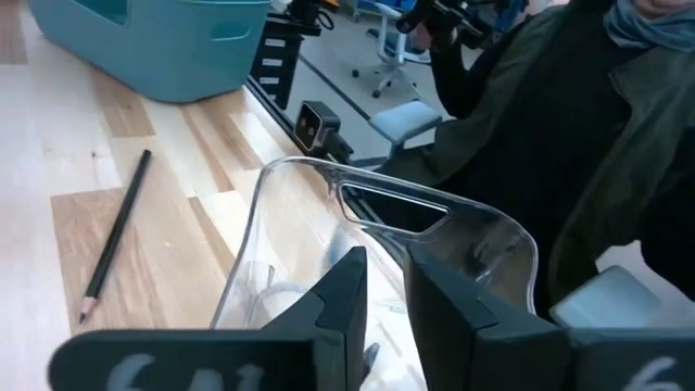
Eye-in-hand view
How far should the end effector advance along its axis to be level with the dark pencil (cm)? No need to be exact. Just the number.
13
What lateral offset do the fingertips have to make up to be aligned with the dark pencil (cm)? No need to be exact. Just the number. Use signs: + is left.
18
